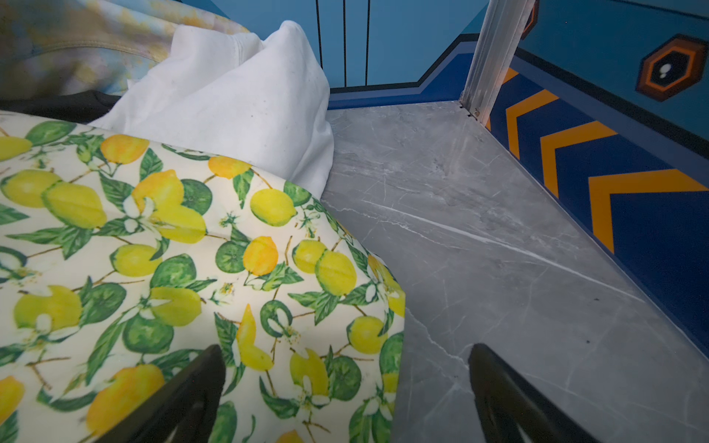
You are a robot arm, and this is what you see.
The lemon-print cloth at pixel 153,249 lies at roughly 136 millimetres from the camera.
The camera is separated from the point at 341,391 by 130 millimetres.
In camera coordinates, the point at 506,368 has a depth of 76 millimetres.
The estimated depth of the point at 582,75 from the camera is 279 millimetres.
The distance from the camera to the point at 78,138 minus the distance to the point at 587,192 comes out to -155 millimetres.
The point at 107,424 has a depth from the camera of 91 millimetres.
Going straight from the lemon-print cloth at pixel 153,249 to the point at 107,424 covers 73 millimetres.
